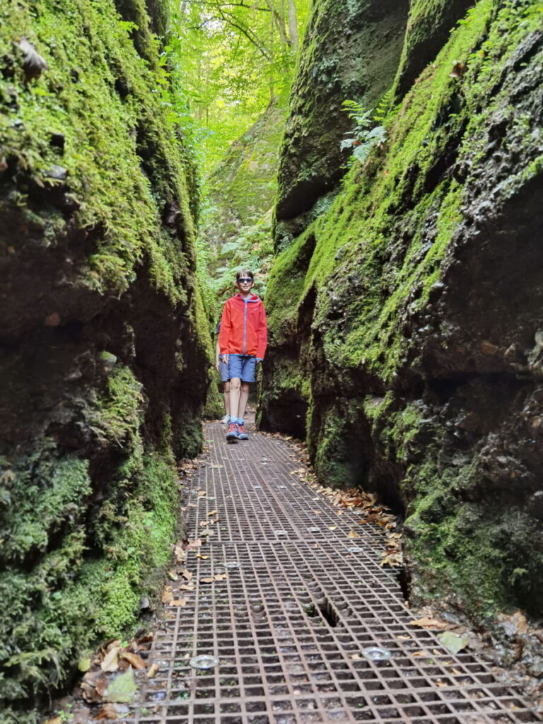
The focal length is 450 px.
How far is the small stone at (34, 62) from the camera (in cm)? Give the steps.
Opposite edges: (23, 39), (36, 79)
Real size ≈ 15.6 cm
Size in the image = √((36 − 23)² + (79 − 39)²) = 42 px
Distance = focal length × real size ÷ size in the image = 450 × 15.6 ÷ 42 = 167.1 cm
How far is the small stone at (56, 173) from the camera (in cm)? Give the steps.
Opposite edges: (45, 170), (66, 174)
Real size ≈ 8.0 cm
Size in the image = √((66 − 45)² + (174 − 170)²) = 21 px
Distance = focal length × real size ÷ size in the image = 450 × 8.0 ÷ 21 = 171.4 cm
